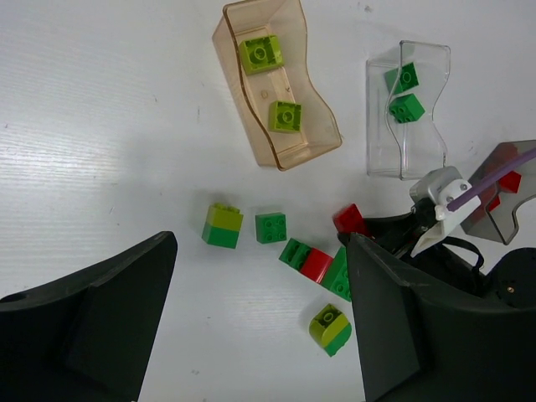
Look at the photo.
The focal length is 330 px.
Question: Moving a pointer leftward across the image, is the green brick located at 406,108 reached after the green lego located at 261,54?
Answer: no

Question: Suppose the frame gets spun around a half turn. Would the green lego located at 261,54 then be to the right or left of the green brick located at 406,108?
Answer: right

